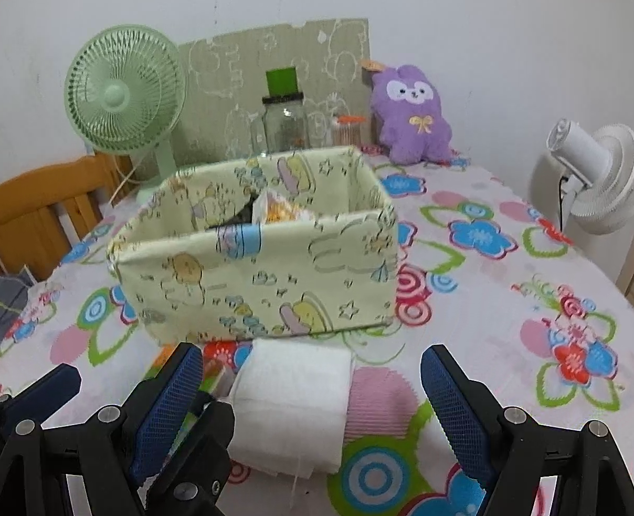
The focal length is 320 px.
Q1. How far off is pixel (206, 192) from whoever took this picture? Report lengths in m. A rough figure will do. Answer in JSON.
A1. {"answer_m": 0.31}

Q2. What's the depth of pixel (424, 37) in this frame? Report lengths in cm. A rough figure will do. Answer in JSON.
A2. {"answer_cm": 53}

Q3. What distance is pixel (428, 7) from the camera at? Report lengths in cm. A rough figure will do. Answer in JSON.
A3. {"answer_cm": 49}

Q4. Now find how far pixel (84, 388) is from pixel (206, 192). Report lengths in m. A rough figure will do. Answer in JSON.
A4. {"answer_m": 0.22}

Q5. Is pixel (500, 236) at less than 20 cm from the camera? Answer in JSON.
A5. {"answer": false}

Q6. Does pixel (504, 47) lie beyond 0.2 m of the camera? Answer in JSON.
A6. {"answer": true}

